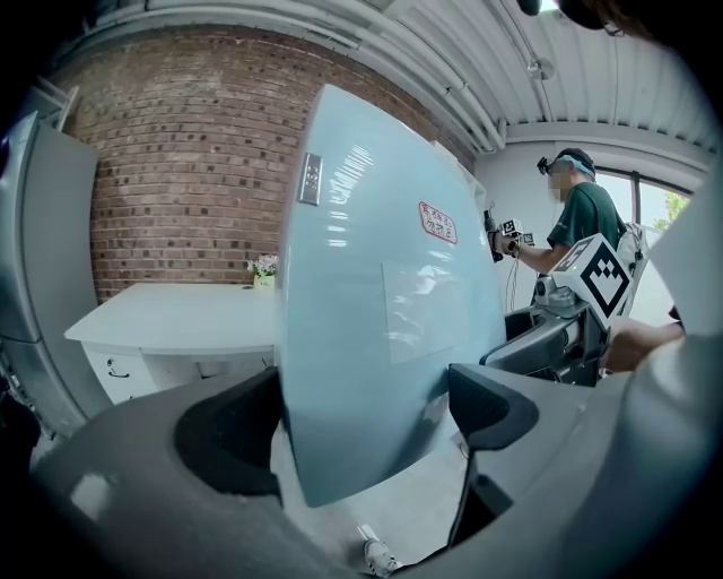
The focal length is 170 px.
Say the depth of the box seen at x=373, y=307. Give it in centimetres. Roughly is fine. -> about 7 centimetres
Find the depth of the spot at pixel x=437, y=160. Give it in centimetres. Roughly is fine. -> about 12 centimetres
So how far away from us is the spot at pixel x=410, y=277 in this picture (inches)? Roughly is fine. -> about 3 inches
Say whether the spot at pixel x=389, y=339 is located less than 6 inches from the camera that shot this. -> yes
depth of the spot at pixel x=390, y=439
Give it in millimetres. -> about 60 millimetres
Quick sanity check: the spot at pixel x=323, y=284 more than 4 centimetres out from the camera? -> yes
